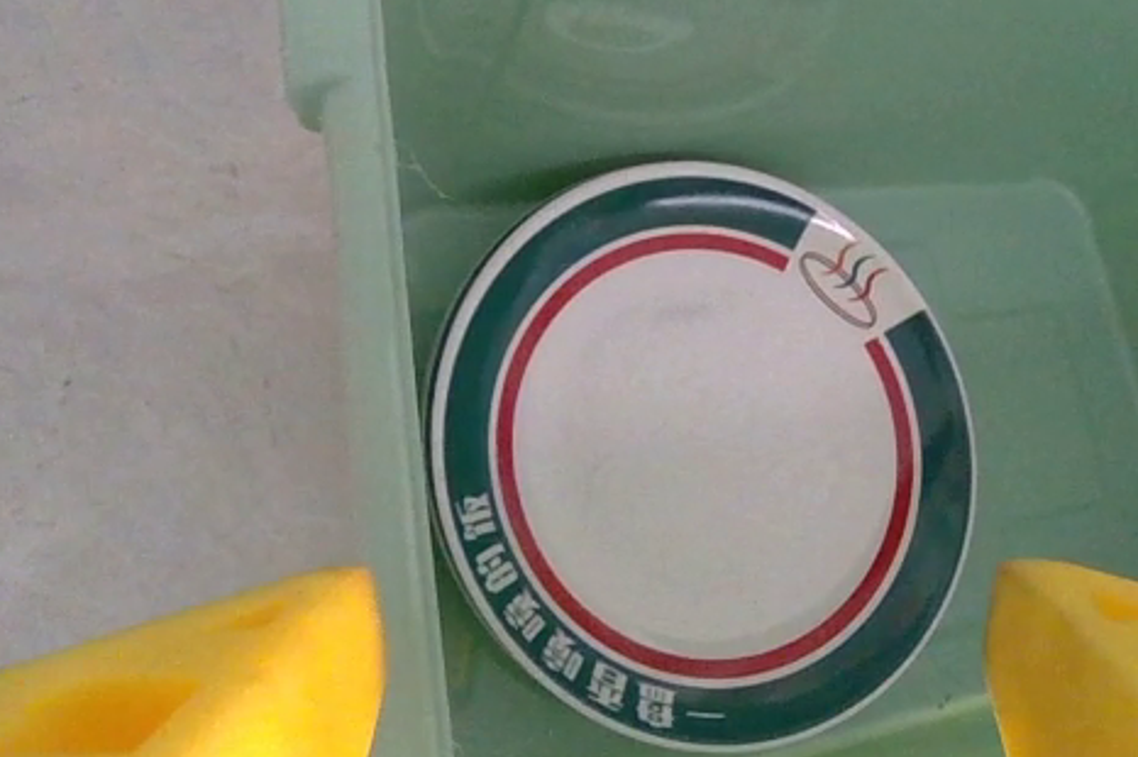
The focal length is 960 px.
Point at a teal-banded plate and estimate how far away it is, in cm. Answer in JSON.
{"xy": [697, 418], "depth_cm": 30.3}
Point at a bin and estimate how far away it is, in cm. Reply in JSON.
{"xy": [1124, 59], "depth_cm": 32.6}
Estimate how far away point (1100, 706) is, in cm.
7.1
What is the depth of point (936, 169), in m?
0.40
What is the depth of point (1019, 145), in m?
0.39
